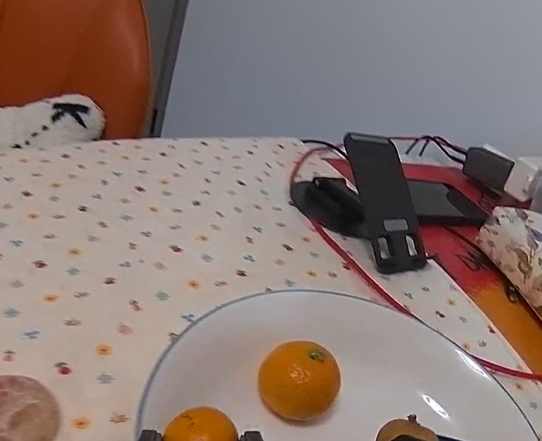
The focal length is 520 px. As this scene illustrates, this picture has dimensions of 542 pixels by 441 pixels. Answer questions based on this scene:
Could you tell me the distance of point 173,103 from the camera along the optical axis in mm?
1797

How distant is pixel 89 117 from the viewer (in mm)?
606

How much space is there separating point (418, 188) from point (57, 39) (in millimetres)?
498

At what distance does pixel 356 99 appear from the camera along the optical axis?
45.06 inches

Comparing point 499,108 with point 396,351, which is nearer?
point 396,351

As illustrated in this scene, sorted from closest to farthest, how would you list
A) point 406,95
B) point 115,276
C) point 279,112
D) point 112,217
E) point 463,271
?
1. point 115,276
2. point 112,217
3. point 463,271
4. point 406,95
5. point 279,112

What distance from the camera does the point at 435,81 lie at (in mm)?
974

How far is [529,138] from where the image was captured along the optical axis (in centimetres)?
82.7

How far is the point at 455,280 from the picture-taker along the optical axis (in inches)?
17.08

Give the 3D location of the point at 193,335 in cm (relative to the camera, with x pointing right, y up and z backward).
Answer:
(-3.5, -5.1, -22.5)

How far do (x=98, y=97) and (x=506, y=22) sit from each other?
27.93 inches

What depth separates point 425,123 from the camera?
100.7 cm

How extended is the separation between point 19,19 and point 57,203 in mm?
439

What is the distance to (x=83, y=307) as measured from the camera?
0.270 metres

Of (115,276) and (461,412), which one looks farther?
(115,276)

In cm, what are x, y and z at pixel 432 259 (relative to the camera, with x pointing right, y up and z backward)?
(14.6, -3.1, -45.1)

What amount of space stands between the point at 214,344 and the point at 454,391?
0.455 feet

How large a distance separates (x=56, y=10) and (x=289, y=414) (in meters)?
0.629

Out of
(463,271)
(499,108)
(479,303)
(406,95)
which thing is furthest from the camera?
(406,95)

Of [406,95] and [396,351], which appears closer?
[396,351]

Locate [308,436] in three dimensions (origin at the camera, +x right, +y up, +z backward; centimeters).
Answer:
(2.0, -10.3, -23.4)

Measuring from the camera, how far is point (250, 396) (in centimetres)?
23.7

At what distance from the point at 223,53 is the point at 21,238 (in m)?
1.333
